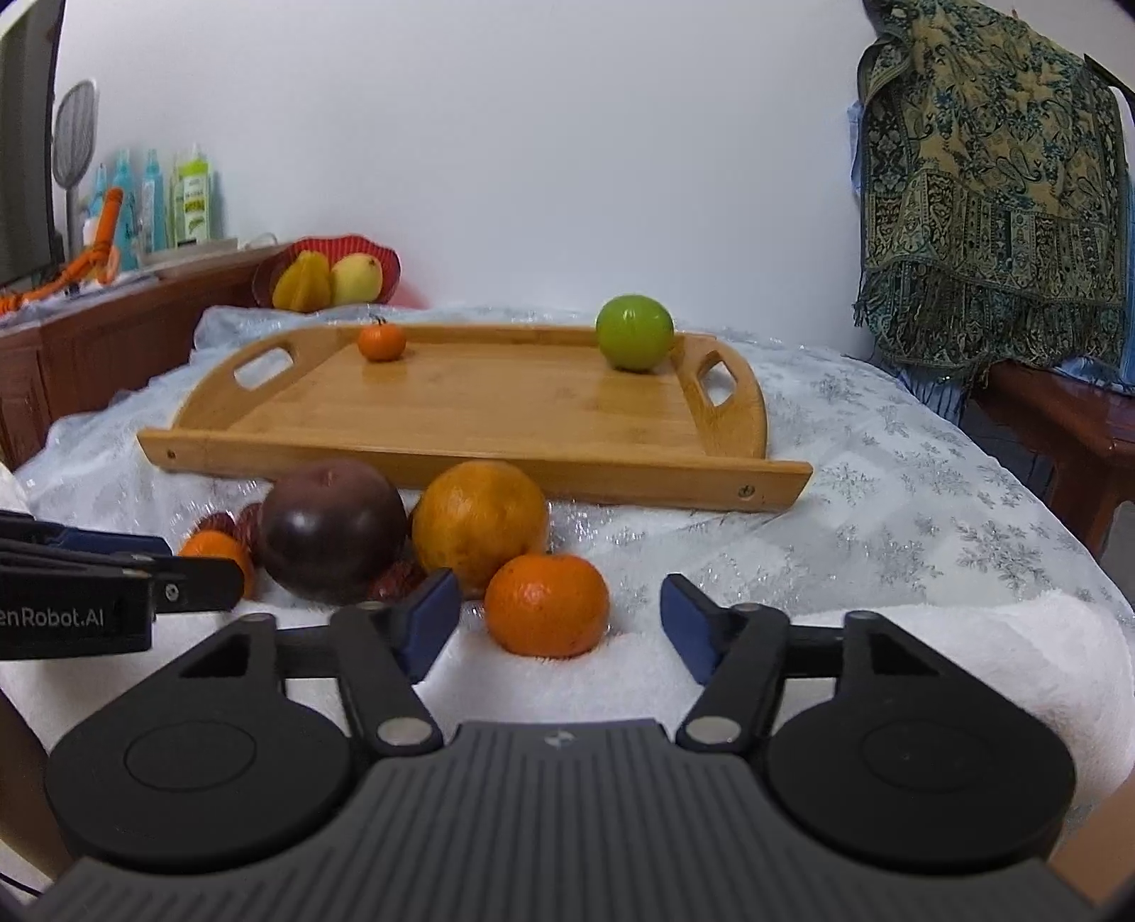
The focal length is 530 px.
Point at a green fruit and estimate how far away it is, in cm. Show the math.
Location: (632, 325)
Opposite edges: (596, 332), (673, 332)
Size in the image = 673 - 596 = 77 px
Physical size ≈ 5.8 cm
Distance = focal length · physical size / size in the image = 530 · 5.8 / 77 = 39.9 cm
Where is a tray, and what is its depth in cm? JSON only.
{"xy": [533, 398], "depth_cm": 34.9}
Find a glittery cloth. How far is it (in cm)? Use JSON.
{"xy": [908, 513], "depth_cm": 25.0}
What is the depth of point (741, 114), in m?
0.638
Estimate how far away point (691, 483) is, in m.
0.236
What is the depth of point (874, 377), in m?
0.519
